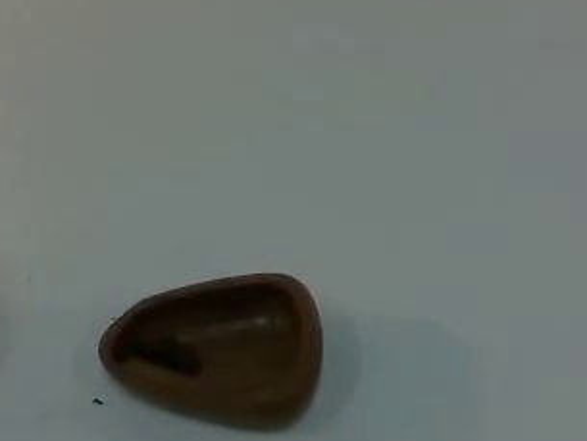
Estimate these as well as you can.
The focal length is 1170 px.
So how far is point column 164, row 428 from the cup at pixel column 218, row 351 in m?
Answer:
0.041 meters
For this image, is the cup at pixel column 218, row 351 less than 0.3 meters away from the camera? (Y/N)
Answer:
N
Is the gap between the camera and point column 510, row 314 smaller than 0.89 meters? (Y/N)
Answer:
Y
Measure the straight-line distance from point column 274, row 434 to point column 495, row 418. Answer in m.
Answer:
0.091 meters
